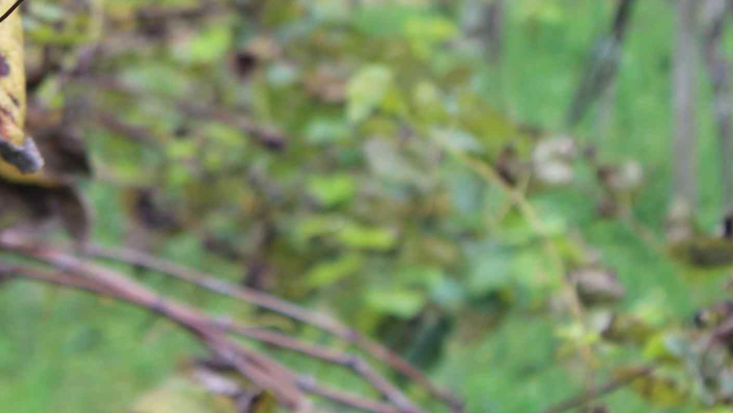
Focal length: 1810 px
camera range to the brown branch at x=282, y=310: 100 cm
